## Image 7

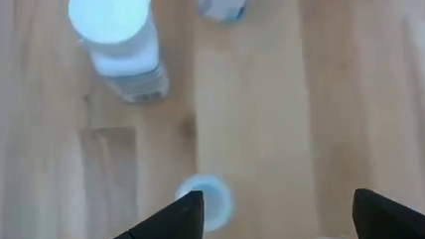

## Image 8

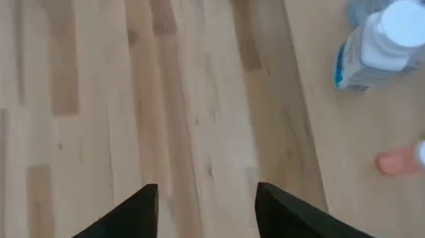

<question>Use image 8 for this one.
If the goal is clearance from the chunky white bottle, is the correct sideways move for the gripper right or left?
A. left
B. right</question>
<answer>A.</answer>
